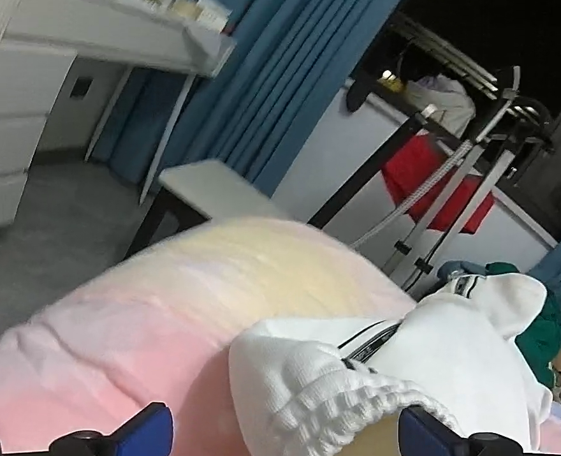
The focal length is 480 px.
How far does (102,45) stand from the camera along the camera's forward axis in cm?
118.3

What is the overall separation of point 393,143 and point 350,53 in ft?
2.814

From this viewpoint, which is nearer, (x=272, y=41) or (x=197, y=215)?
(x=197, y=215)

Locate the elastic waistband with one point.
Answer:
(334, 415)

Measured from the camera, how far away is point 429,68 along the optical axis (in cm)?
238.1

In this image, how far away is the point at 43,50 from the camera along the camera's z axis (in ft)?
3.262

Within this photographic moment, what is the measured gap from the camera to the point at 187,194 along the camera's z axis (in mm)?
1318

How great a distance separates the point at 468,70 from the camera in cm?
214.9

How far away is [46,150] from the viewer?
6.080ft

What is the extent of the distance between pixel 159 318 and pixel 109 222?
4.941ft

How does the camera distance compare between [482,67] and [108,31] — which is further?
[482,67]

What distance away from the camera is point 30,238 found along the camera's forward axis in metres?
1.438

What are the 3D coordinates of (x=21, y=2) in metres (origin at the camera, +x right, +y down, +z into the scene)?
(-0.544, -0.504, 0.834)

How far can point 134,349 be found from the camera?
34.3 centimetres

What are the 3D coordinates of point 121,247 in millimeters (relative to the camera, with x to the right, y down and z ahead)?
(-585, 63, 1699)

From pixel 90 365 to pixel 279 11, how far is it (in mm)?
1864

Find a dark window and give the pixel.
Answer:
[525, 32]

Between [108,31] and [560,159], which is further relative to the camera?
[560,159]

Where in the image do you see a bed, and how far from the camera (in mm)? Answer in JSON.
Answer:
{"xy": [104, 364], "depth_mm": 319}

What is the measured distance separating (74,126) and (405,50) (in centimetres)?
166.0
